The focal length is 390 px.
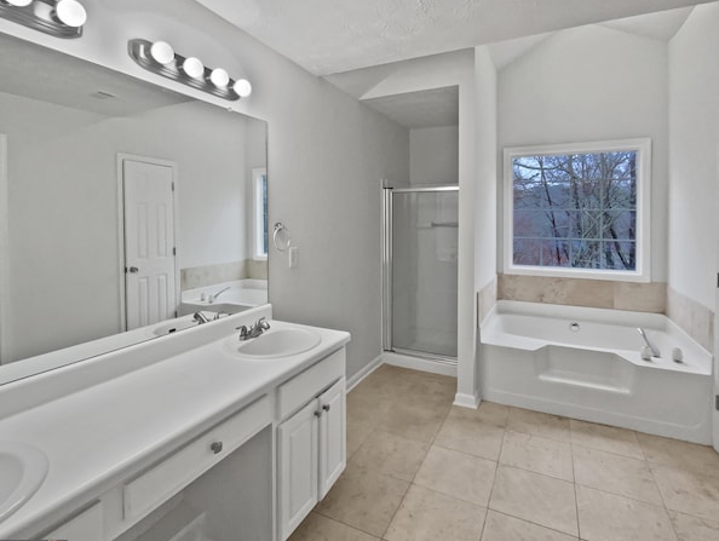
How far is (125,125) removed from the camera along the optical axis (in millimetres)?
1568

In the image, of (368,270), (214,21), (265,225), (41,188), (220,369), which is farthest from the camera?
(368,270)

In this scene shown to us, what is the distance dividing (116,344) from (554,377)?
2.80m

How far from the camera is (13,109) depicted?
126cm

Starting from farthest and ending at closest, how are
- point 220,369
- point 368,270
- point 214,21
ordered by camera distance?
point 368,270
point 214,21
point 220,369

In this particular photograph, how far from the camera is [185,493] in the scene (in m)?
1.77

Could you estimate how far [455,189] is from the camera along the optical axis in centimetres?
353

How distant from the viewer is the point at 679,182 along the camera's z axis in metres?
2.97

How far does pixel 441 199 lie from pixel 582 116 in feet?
4.80

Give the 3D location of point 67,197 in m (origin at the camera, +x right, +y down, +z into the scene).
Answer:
(-1.02, -0.25, 1.40)

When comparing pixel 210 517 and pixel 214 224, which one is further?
pixel 214 224

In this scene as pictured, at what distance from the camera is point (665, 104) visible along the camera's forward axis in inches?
129

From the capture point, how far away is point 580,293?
3662 millimetres

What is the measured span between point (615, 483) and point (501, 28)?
2481 mm

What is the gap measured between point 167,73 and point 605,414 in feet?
10.8

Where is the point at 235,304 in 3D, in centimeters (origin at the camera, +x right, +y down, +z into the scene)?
(-67, 18, 216)

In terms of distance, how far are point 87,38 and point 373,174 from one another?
2366 millimetres

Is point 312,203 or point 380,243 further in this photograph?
point 380,243

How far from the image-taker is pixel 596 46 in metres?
3.47

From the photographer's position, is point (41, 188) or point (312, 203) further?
point (312, 203)

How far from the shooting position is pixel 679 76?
9.75 feet

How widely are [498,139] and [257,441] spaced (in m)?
3.56

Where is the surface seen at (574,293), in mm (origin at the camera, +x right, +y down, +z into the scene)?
(2038, 218, 3683)
